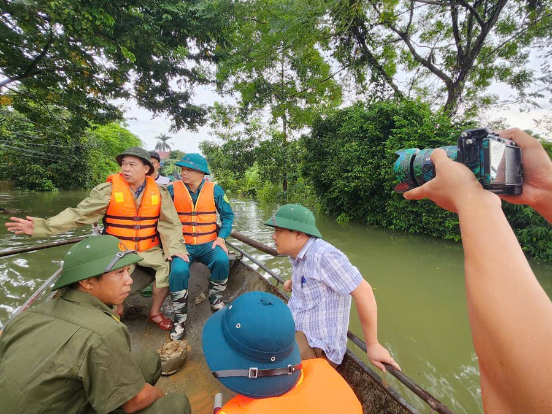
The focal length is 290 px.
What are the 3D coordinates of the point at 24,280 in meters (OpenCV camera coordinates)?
(-4.80, 1.42, 6.11)

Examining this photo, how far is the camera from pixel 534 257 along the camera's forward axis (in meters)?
6.27

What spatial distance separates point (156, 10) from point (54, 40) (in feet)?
7.63

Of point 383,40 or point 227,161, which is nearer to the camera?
point 383,40

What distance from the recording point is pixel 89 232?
946 cm

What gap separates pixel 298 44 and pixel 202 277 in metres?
8.13

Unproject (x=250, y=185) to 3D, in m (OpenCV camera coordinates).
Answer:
(-1.85, -1.71, 23.02)

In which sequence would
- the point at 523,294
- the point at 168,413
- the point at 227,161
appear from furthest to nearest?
the point at 227,161
the point at 168,413
the point at 523,294

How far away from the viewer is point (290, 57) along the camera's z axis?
11895mm

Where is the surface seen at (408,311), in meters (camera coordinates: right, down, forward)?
(2.20, 1.73, 4.51)

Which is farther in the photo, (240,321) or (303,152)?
(303,152)

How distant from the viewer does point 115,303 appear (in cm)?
171

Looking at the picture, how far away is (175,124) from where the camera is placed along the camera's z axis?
10366 mm

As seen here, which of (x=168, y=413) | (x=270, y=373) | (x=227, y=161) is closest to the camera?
(x=270, y=373)

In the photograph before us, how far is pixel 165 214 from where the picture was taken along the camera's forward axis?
3.18 m

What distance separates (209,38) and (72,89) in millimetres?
4691

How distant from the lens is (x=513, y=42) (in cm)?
858

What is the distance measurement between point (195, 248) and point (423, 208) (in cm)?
677

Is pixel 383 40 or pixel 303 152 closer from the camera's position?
pixel 383 40

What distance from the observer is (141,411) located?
148 cm

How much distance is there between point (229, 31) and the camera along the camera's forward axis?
25.7 feet

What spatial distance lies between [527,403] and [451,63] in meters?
12.1

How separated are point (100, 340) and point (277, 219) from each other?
1.12 meters
